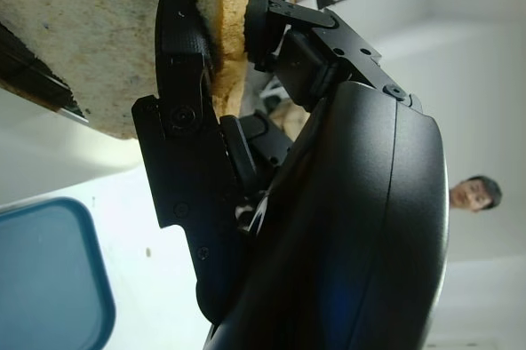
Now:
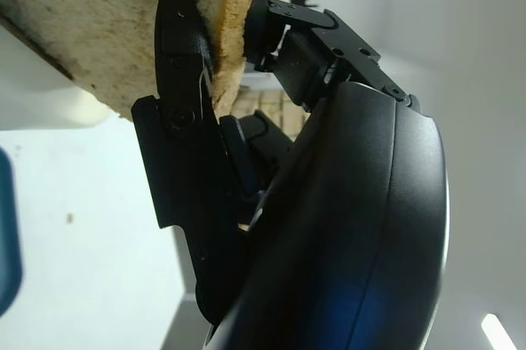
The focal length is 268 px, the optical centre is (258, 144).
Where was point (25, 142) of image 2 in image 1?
[97, 191]
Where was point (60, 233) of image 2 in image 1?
[141, 267]
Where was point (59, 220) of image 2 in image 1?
[139, 256]
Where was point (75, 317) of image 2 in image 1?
[168, 345]
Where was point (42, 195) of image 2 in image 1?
[119, 236]
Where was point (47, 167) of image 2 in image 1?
[120, 211]
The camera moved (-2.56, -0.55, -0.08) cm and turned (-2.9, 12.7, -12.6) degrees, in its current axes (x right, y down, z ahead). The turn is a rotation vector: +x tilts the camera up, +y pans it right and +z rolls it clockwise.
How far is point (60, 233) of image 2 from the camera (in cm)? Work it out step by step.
Same point in image 1: (141, 267)
Lens distortion: small
With the camera's turn undone = (141, 267) rotated by (2.9, -12.7, 12.6) degrees = (38, 229)
Disparity in x = 38 - 60 = -22 px
Pixels from centre = 38 - 258 = -220 px
Depth = (focal length * move right - pixels from centre * move ahead) / disparity = (268 * (-2.56) - (-220) * (-0.08)) / (-22) = (-686.08 - 17.6) / (-22) = -703.68 / (-22) = 32.0 cm
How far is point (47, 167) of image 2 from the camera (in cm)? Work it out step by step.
Same point in image 1: (120, 211)
Lens distortion: small
With the camera's turn undone = (120, 211) rotated by (2.9, -12.7, 12.6) degrees = (23, 163)
Disparity in x = 23 - 47 = -24 px
Pixels from centre = 23 - 258 = -235 px
Depth = (focal length * move right - pixels from centre * move ahead) / disparity = (268 * (-2.56) - (-235) * (-0.08)) / (-24) = (-686.08 - 18.8) / (-24) = -704.88 / (-24) = 29.4 cm
